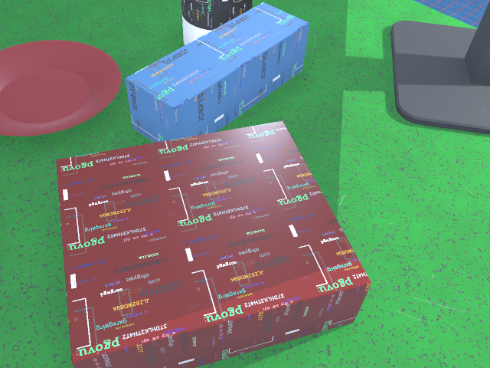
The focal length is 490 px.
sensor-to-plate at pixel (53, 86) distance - 56 centimetres
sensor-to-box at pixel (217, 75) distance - 48 centimetres
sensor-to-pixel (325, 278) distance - 34 centimetres
